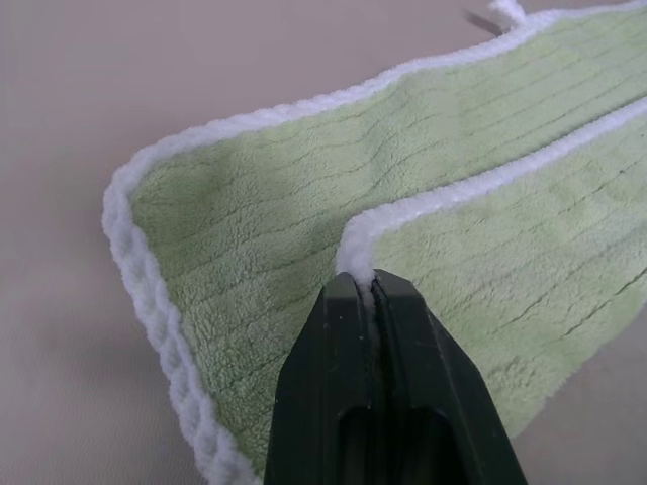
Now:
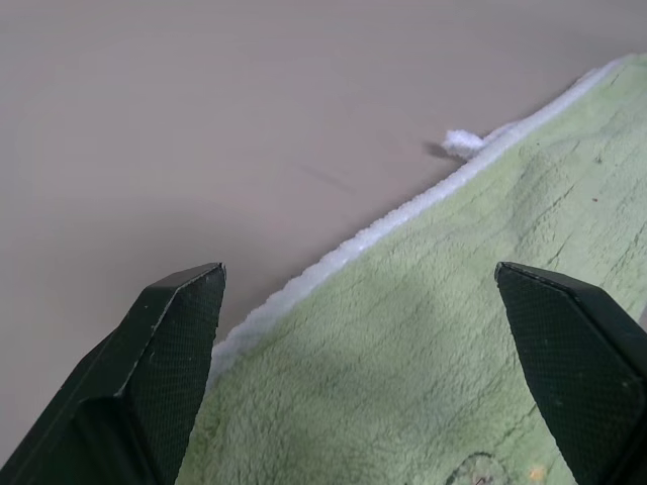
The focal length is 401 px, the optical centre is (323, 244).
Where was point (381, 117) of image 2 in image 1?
out of view
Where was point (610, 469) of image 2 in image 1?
on the gripper
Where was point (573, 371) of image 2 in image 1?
on the gripper
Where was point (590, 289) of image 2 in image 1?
on the gripper
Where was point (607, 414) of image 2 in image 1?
on the gripper
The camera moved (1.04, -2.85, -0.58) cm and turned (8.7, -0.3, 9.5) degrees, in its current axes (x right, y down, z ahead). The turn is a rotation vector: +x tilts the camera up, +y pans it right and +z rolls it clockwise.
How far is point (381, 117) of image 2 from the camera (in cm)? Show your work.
Match in image 1: out of view, so can't triangulate
Depth ≈ 20.6 cm
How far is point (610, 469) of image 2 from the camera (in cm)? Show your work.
Match in image 1: it moves with the camera, so can't triangulate
Depth ≈ 6.3 cm
